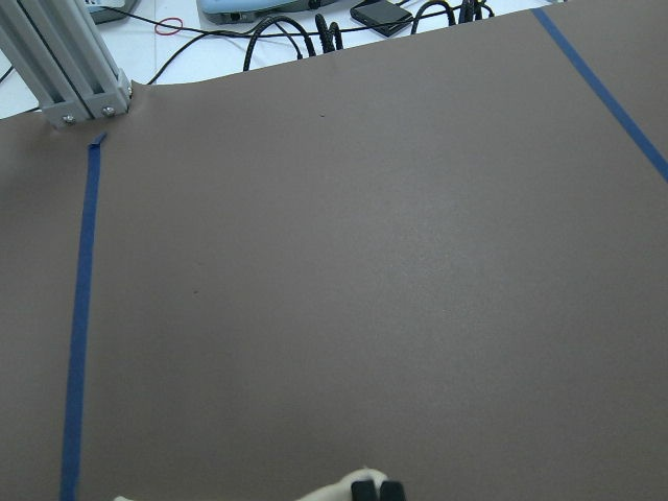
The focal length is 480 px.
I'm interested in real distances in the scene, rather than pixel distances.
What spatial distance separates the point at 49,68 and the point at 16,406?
243 mm

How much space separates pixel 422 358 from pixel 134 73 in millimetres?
550

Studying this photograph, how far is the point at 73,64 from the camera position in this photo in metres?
0.36

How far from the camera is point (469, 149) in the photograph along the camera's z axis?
353 millimetres

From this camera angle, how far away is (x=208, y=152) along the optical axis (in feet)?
1.24

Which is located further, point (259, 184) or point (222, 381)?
point (259, 184)

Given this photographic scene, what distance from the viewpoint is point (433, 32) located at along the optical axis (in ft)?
1.43

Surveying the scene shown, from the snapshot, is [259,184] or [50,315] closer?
[50,315]

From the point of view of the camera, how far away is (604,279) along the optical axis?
286 millimetres

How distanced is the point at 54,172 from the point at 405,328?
0.982ft

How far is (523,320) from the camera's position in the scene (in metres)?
0.28

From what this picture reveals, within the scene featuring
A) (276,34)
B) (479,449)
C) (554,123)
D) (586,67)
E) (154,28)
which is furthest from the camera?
(154,28)

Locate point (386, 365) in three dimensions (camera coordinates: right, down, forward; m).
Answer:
(0.029, 0.065, 0.270)

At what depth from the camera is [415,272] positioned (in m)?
0.30

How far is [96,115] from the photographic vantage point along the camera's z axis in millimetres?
400

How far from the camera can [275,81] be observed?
0.42 m

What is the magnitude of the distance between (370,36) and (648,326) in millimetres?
487

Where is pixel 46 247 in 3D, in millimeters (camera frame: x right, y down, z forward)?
(-203, -1, 339)

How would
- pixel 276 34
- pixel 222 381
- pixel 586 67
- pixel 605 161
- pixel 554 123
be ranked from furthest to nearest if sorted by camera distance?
pixel 276 34, pixel 586 67, pixel 554 123, pixel 605 161, pixel 222 381

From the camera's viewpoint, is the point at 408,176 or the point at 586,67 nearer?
the point at 408,176

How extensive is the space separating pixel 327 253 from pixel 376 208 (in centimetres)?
4.8

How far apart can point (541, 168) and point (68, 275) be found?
1.089 ft

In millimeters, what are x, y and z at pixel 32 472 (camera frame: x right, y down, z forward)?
(-160, 119, 254)
